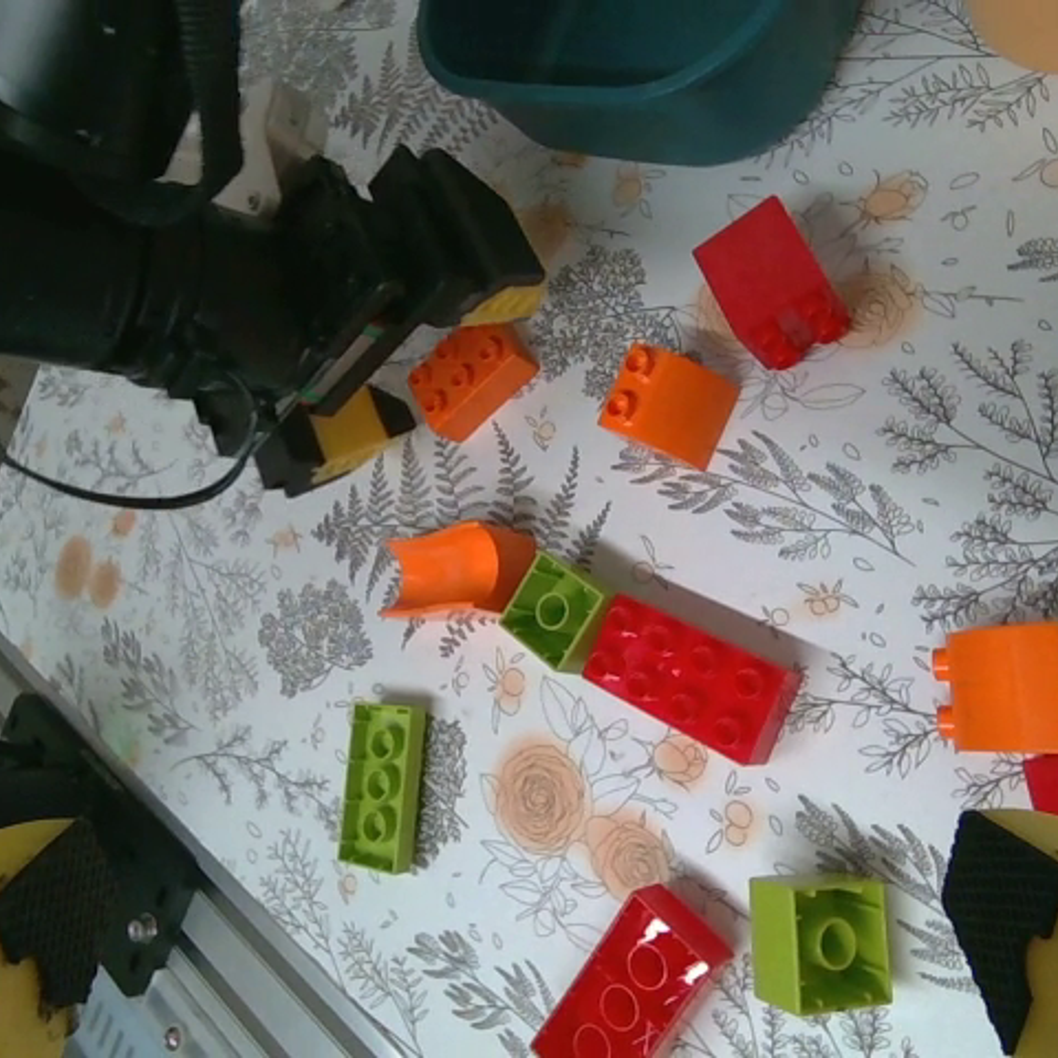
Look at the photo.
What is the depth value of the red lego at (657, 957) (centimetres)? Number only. 25.6
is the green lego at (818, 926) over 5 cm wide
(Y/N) N.
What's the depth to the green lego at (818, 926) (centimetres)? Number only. 22.9
